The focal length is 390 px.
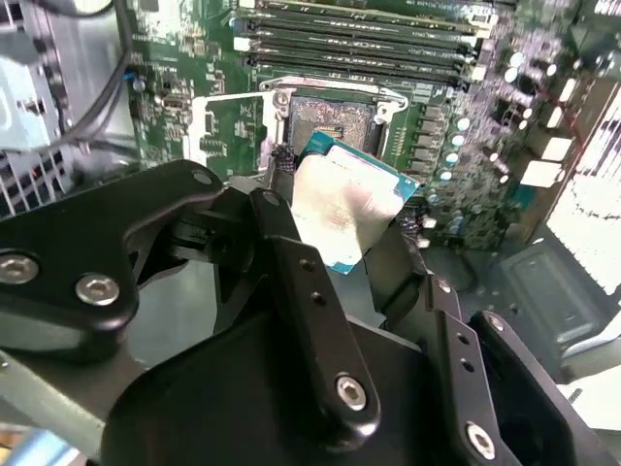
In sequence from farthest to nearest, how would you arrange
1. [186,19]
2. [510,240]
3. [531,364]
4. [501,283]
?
[510,240] → [501,283] → [186,19] → [531,364]

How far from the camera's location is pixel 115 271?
66 millimetres

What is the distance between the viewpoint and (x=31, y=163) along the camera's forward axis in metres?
0.267

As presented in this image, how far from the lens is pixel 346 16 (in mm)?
234

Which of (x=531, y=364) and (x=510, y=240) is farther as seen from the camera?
(x=510, y=240)

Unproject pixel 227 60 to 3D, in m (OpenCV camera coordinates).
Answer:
(-0.054, -0.113, 0.254)

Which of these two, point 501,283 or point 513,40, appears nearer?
point 513,40

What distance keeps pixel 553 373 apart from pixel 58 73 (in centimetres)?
37.6

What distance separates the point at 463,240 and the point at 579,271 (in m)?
0.101

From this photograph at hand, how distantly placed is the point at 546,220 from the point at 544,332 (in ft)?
0.289

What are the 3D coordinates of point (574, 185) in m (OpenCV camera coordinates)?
(0.177, -0.030, 0.253)

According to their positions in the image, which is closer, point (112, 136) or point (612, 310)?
point (612, 310)

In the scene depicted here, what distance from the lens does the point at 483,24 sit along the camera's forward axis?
23.7cm

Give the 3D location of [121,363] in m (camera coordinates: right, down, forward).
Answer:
(-0.031, 0.022, 0.063)

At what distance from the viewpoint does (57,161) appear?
29.6cm

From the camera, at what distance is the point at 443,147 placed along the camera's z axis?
285mm

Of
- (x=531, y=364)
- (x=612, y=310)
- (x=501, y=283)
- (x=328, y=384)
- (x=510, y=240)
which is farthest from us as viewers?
(x=510, y=240)

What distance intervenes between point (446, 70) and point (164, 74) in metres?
0.189

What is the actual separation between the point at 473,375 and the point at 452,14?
9.01 inches

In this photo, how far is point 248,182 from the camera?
0.125m

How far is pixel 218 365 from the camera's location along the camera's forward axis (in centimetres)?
6.3

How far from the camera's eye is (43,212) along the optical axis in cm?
6.9

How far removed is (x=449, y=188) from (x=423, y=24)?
0.404 ft
